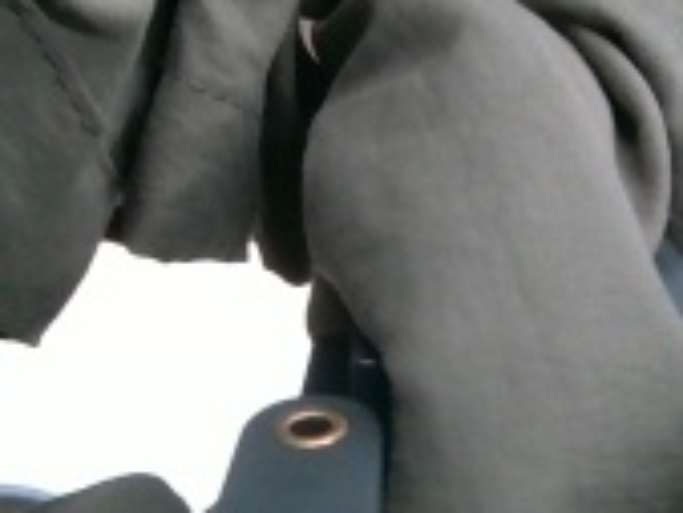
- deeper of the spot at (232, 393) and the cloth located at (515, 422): The spot at (232, 393)
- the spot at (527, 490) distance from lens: 7.6 cm
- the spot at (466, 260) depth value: 8.8 cm
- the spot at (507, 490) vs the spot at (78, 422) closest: The spot at (507, 490)
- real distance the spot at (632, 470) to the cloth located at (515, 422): 1.1 cm
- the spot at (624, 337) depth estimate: 8.2 cm
